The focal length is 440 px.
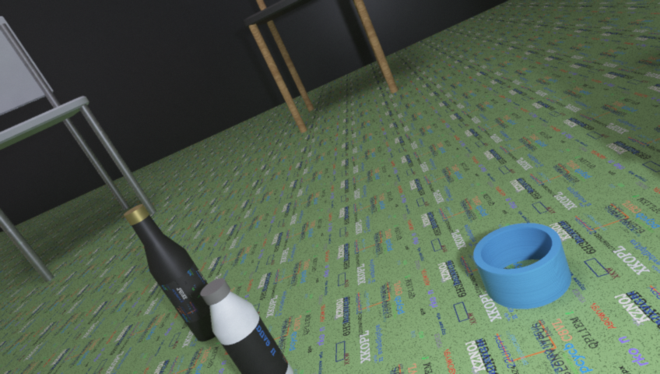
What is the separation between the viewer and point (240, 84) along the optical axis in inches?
105.01

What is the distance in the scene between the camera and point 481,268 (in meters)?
0.486

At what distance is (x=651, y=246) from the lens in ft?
1.552

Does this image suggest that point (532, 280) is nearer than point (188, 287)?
Yes

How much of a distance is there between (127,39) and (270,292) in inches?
94.04

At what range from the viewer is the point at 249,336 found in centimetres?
49.1

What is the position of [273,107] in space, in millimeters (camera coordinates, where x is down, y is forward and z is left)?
(-486, 2714, 347)

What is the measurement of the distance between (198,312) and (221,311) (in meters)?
0.214

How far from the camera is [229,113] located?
2738 millimetres

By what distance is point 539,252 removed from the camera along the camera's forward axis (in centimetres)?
52.2

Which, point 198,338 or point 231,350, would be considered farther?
point 198,338

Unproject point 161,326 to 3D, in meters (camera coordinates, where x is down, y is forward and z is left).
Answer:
(0.253, 0.799, 0.305)

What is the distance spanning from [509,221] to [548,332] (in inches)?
8.46

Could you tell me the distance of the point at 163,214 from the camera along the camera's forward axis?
1.534 metres

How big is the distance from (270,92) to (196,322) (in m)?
2.154

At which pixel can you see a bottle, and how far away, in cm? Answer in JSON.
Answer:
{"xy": [243, 332], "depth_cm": 48.6}

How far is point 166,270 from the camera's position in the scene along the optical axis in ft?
2.115

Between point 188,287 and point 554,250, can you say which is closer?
point 554,250
